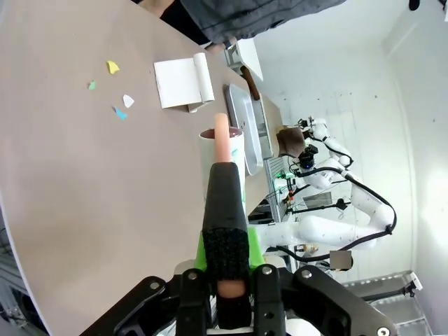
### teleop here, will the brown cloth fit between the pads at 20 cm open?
yes

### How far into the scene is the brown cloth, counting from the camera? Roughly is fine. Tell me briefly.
109 cm from the camera.

